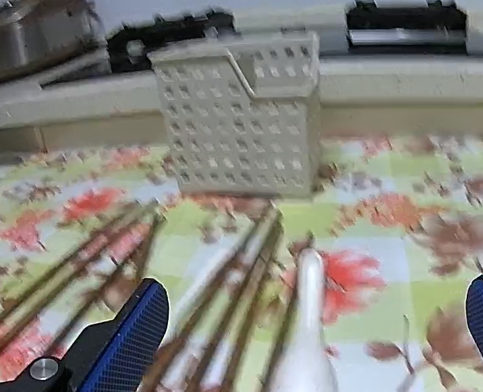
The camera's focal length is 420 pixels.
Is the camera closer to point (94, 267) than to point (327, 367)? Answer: nope
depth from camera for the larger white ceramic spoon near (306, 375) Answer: Looks like 0.204 m.
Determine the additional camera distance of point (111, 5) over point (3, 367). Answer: By about 0.862 m.
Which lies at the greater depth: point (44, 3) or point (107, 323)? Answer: Point (44, 3) is further.
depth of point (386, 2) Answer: Around 0.920 m.
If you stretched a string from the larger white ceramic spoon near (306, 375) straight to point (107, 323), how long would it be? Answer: Somewhere around 0.143 m.
